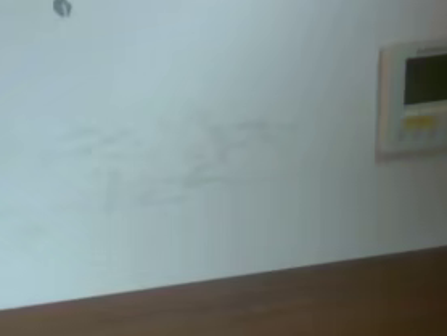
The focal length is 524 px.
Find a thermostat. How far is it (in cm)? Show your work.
Position in the image: (438, 93)
Endpoints: (434, 42), (434, 148)
Span in pixels = 148 − 42 = 106 px
Real span ≈ 12.4 cm
Distance from the camera = focal length × real span ÷ span in pixels = 524 × 12.4 ÷ 106 = 61.3 cm
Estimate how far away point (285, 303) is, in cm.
60.4
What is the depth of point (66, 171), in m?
0.595
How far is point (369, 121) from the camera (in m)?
0.621
